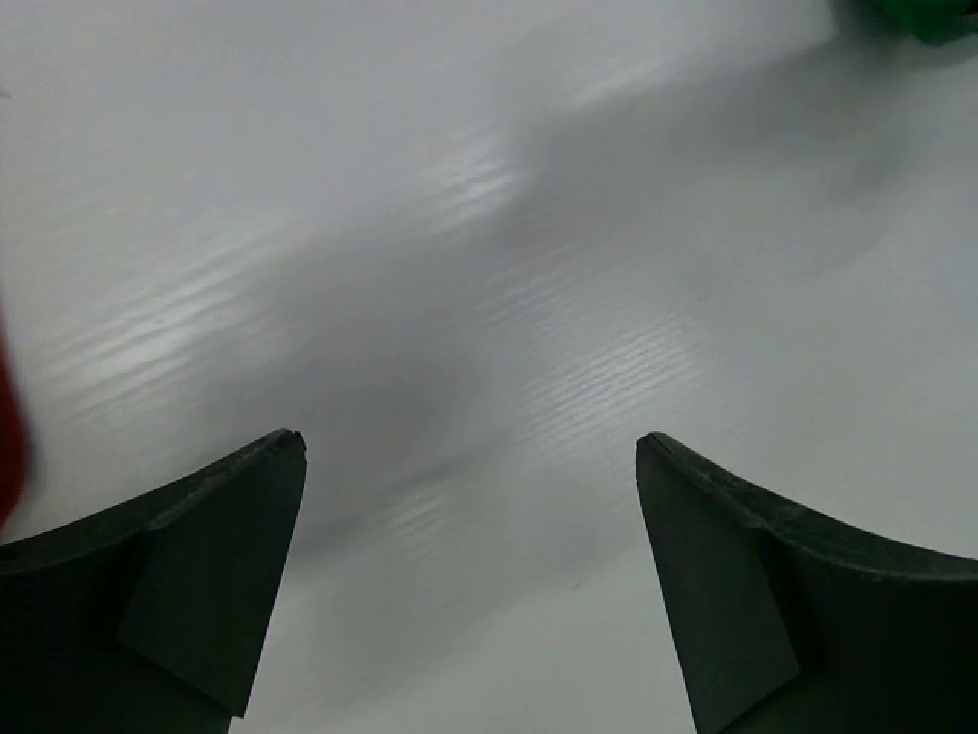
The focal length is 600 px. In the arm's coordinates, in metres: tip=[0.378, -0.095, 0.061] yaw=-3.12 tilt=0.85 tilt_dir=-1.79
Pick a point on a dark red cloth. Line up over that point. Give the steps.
Dark red cloth: pixel (11, 421)
Going straight down, the gripper lands at: (433, 413)
Gap right in the image ≈ -0.119 m
Gap up in the image ≈ 0.004 m
Image right, in the arm's axes = (cos(yaw), sin(yaw)) = (cos(-3.12), sin(-3.12)) = (-1.000, -0.022)
Image up, in the arm's axes = (-sin(yaw), cos(yaw)) = (0.022, -1.000)
Move = gap right × image right + gap up × image up = -0.119 × (-1.000, -0.022) + 0.004 × (0.022, -1.000) = (0.119, -0.001) m
Target = tip + move = (0.378, -0.095) + (0.119, -0.001) = (0.497, -0.096) m
Length of the move = √(0.119² + (-0.001)²) = 0.119 m
Lined up to begin with (within 0.02 m)? 0.119 ≥ 0.02, so no
